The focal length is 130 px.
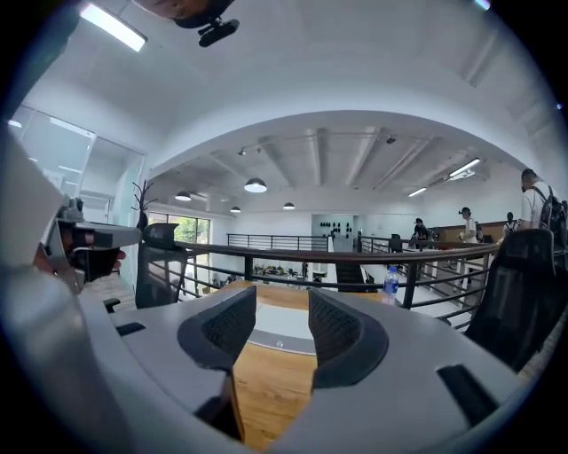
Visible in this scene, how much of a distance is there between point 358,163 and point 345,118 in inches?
149.95

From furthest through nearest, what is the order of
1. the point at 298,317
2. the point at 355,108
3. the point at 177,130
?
1. the point at 177,130
2. the point at 355,108
3. the point at 298,317

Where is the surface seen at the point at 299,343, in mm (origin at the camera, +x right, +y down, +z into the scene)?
(43, 354, 320)

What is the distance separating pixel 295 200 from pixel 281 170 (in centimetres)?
210.2

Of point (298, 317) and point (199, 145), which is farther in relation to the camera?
point (199, 145)

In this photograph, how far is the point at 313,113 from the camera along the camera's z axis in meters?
0.972

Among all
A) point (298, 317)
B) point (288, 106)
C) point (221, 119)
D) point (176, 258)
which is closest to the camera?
point (298, 317)

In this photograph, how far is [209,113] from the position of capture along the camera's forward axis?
137.8 centimetres

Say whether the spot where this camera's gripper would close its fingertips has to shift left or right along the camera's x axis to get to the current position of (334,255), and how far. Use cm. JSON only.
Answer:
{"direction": "right", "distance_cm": 35.1}

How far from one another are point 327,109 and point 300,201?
580.9cm

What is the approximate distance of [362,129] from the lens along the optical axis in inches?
92.18

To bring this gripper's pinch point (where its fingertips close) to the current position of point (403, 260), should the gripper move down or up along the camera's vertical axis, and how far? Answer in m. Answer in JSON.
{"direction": "down", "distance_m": 0.197}

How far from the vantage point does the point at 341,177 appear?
18.093 ft

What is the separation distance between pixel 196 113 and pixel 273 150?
2.745 metres

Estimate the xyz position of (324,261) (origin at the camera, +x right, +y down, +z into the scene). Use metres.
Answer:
(0.278, 0.259, 0.911)

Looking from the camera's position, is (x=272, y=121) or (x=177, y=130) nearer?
(x=272, y=121)

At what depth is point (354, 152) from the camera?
12.228 feet

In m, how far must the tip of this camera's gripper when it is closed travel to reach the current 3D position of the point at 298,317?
0.429

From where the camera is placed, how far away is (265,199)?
7176mm

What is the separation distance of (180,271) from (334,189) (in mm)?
6739

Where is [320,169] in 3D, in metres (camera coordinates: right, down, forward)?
(1.419, -2.185, 5.021)

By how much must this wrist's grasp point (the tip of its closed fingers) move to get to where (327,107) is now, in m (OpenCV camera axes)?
(0.373, -1.078, 0.818)

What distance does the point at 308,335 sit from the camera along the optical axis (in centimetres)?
33.0

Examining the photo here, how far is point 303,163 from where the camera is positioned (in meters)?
4.741

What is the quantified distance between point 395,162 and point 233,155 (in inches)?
214.75

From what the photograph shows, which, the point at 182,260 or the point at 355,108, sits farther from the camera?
the point at 355,108

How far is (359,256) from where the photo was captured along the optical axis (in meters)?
0.846
